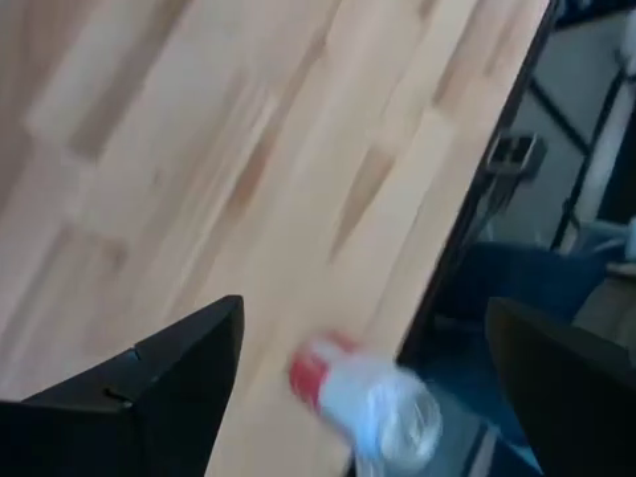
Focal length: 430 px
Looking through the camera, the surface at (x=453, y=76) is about 42.7 cm away.
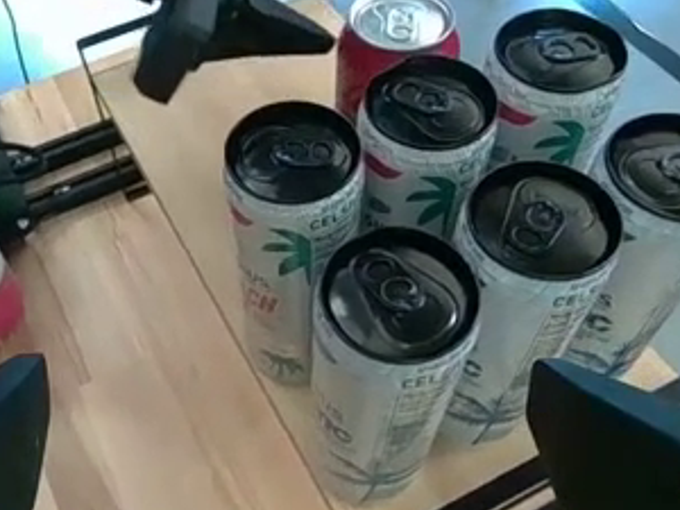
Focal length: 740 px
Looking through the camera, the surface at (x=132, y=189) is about 66.6 cm away.
